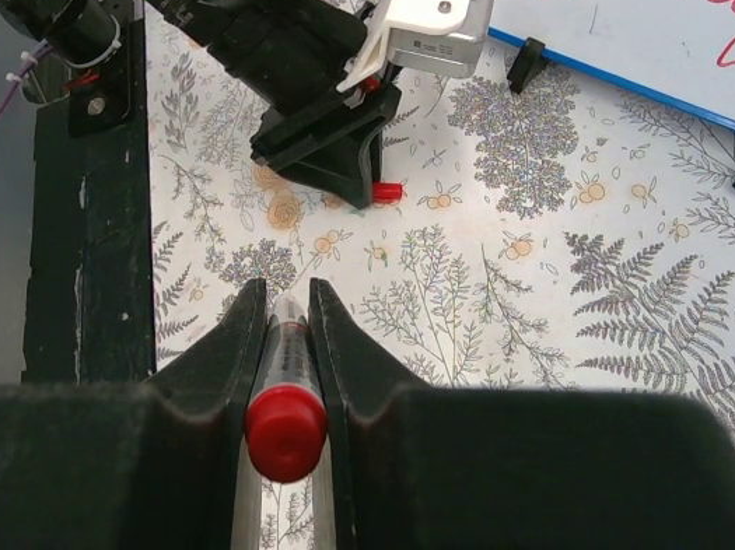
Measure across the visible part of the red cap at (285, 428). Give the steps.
True span: about 1.2 cm
Opposite edges: (285, 385), (285, 482)
Span in pixels = 482 - 385 = 97 px
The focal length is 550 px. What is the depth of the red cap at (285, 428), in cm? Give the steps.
Depth = focal length * true span / span in pixels = 550 * 1.2 / 97 = 6.8 cm
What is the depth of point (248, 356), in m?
0.10
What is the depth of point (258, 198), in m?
0.43
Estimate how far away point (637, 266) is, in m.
0.33
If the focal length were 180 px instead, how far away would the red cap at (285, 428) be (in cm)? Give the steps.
Depth = focal length * true span / span in pixels = 180 * 1.2 / 97 = 2.2 cm
